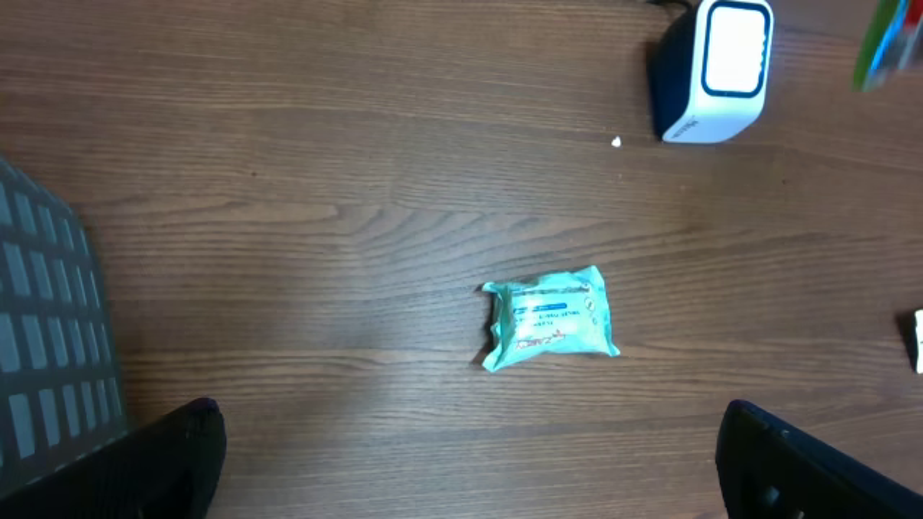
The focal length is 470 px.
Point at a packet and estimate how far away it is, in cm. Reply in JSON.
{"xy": [553, 317], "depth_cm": 39.2}
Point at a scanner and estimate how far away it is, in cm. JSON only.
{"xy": [716, 71], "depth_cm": 43.8}
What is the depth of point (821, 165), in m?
0.547
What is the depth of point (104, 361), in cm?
31.7
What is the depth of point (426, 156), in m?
0.434
